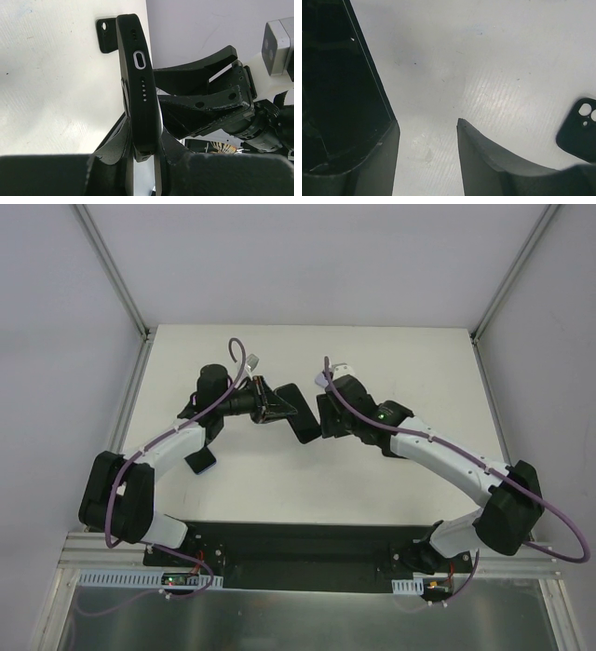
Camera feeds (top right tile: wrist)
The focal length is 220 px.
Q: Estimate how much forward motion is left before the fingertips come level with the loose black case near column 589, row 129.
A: approximately 6.7 cm
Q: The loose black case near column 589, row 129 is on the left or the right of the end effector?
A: right
